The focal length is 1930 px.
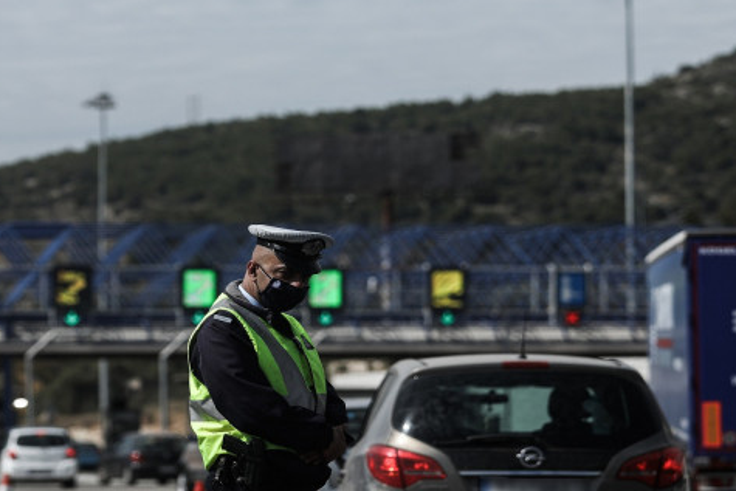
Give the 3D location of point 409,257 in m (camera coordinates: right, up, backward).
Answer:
(1.71, -0.51, -78.84)

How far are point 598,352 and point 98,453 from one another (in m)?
16.8

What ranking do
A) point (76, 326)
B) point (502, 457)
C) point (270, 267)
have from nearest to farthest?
point (270, 267) < point (502, 457) < point (76, 326)

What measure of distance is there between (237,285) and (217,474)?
720 millimetres

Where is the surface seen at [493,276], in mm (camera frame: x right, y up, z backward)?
(4637, -1146, -71372)

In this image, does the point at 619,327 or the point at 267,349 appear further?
the point at 619,327

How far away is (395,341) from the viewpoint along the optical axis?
64.9 metres

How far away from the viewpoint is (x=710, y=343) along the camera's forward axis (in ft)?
68.3

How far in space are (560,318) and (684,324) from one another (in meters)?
46.8

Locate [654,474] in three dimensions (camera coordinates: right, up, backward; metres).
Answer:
(1.48, -1.19, -9.98)

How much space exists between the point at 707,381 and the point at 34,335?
5619 centimetres

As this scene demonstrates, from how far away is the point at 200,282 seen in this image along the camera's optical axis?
5943cm

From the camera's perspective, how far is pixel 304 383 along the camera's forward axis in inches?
275

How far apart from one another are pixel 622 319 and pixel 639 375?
5854 centimetres

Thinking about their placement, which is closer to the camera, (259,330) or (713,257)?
(259,330)

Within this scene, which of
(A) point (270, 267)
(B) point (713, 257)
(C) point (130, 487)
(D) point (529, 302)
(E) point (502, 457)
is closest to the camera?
(A) point (270, 267)

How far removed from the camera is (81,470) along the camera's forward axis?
6308 centimetres

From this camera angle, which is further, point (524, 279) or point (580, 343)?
point (524, 279)

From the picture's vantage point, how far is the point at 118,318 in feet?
229

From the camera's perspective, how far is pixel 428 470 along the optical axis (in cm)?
1006

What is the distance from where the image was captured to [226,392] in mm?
6742

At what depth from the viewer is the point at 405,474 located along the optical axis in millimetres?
10131

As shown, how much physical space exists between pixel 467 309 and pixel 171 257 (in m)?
12.9
